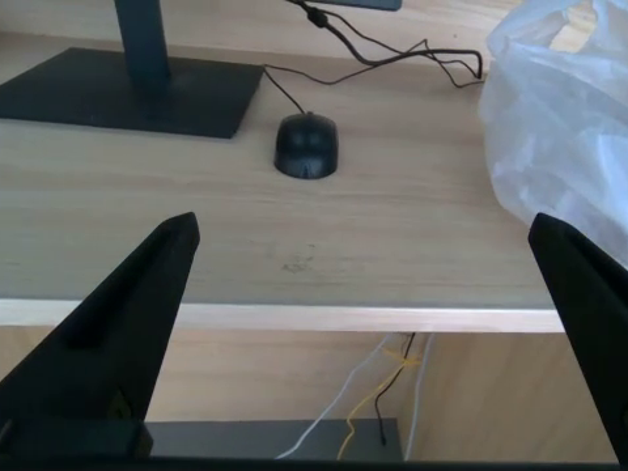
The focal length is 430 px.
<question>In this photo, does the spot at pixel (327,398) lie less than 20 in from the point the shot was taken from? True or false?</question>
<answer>False</answer>
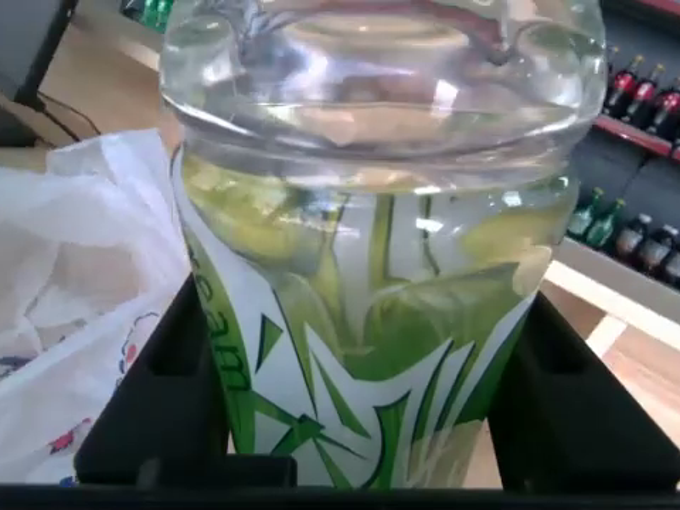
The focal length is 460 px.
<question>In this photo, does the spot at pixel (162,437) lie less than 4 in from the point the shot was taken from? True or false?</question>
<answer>True</answer>
